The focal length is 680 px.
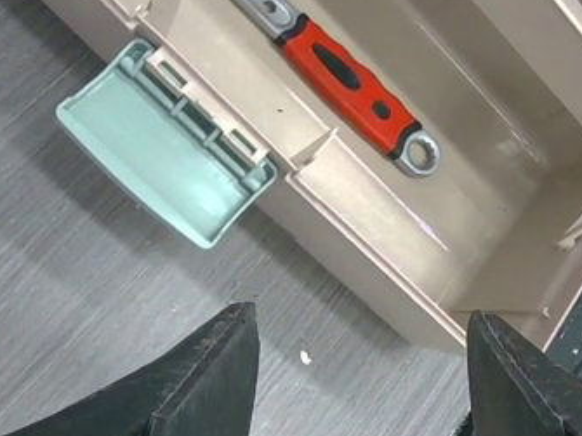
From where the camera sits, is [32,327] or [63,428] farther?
[32,327]

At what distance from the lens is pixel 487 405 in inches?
4.59

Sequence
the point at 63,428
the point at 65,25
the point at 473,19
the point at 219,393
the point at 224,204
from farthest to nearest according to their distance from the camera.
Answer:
the point at 473,19
the point at 65,25
the point at 224,204
the point at 219,393
the point at 63,428

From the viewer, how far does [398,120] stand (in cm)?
45.0

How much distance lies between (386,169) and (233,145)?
16.5cm

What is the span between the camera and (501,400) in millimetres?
104

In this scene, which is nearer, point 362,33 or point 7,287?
point 7,287

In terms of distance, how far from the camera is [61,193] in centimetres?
39.6

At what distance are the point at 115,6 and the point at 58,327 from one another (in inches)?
6.92

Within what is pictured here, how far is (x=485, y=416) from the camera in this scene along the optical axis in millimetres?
116

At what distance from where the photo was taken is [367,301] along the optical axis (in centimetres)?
42.3

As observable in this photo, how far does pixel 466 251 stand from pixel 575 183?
89mm

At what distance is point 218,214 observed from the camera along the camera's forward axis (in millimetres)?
325

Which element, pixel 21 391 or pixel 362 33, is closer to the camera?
pixel 21 391

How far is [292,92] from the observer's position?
0.45m

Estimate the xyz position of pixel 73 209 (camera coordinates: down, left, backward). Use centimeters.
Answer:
(-0.4, 12.0, -39.7)

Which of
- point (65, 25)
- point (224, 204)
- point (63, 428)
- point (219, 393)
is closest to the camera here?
point (63, 428)

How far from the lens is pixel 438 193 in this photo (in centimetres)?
46.8

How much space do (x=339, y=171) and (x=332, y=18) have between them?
0.10 m

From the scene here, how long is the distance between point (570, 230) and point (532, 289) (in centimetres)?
4.3

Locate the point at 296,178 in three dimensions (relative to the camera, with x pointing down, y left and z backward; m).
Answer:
(-0.018, -0.003, -0.320)

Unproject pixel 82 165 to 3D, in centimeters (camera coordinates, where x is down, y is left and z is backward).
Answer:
(-2.9, 11.6, -40.2)

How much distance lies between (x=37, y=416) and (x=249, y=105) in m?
0.21
